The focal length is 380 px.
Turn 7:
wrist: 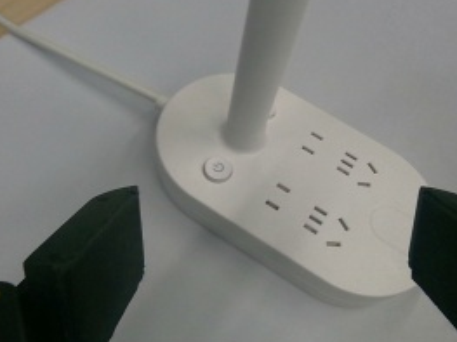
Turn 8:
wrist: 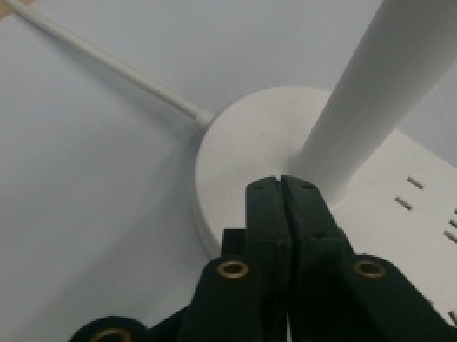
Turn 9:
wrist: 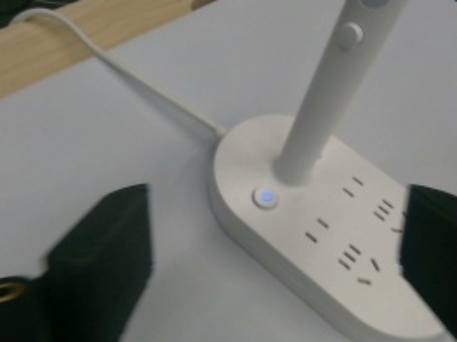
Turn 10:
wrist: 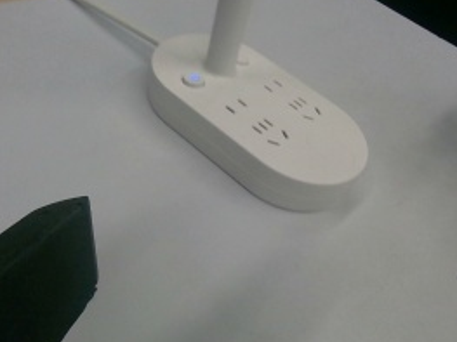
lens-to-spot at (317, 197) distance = 237mm
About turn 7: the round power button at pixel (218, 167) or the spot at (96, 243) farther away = The round power button at pixel (218, 167)
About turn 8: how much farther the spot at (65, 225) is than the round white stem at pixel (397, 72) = 79mm
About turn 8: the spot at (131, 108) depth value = 202mm
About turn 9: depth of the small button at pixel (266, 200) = 229mm
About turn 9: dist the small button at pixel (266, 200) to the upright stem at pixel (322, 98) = 75mm
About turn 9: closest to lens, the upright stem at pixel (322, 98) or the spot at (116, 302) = The spot at (116, 302)
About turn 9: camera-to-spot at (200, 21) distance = 368mm
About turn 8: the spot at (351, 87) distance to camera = 104mm
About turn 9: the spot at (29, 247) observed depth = 227mm
